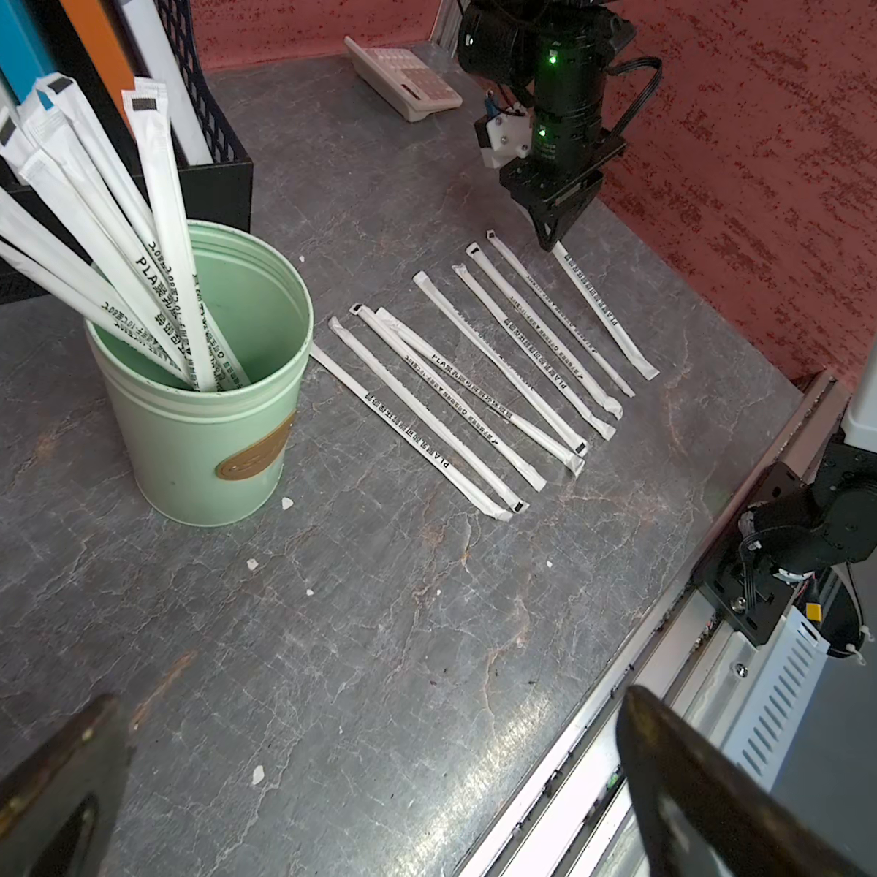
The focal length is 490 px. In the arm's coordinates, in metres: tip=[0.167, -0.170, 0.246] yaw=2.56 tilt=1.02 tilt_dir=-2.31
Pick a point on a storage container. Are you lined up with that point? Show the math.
Storage container: at (208, 425)
Where the gripper would land, going straight down: (270, 735)
Error right in the image: about -0.052 m
Error up in the image: about 0.117 m
Image right, in the arm's axes = (cos(yaw), sin(yaw)) = (cos(2.56), sin(2.56)) = (-0.836, 0.549)
Image up, in the arm's axes = (-sin(yaw), cos(yaw)) = (-0.549, -0.836)
Move = error right * image right + error up * image up = -0.052 * (-0.836, 0.549) + 0.117 * (-0.549, -0.836) = (-0.021, -0.126) m
New position = tip + move = (0.167, -0.170) + (-0.021, -0.126) = (0.146, -0.296) m
Length of the move = sqrt((-0.021)^2 + (-0.126)^2) = 0.128 m
Lined up (within 0.02 m)? 0.128 >= 0.02, so no
